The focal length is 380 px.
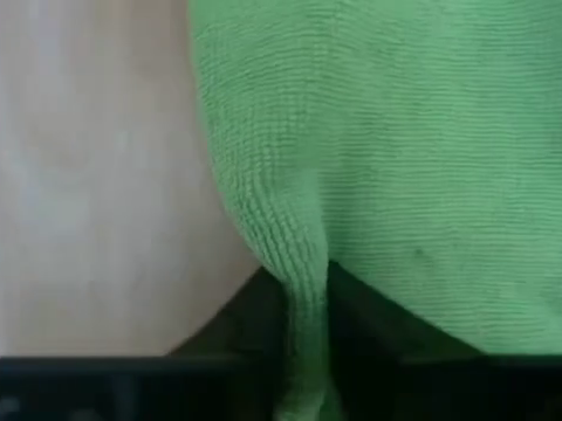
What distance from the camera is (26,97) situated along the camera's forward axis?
0.094 m

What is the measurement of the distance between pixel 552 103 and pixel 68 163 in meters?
0.134

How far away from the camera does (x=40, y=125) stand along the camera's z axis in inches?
3.70

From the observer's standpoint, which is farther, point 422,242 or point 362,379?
point 422,242

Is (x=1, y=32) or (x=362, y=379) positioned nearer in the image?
(x=362, y=379)

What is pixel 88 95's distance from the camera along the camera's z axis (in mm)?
97

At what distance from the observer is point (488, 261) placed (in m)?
0.105

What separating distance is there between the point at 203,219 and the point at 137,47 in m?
0.050

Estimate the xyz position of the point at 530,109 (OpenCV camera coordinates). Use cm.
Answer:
(7.2, -2.9, 11.1)

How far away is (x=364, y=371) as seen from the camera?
70mm

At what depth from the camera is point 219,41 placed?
0.330 feet

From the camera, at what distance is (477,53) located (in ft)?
0.362

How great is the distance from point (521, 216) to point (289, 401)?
8.0 centimetres

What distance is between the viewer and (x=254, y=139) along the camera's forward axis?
0.097m

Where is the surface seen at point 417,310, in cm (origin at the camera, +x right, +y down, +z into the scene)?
(3.6, 2.7, 10.2)

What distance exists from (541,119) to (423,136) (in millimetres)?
36

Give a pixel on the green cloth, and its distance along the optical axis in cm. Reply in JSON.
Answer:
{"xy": [301, 275], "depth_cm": 8.9}
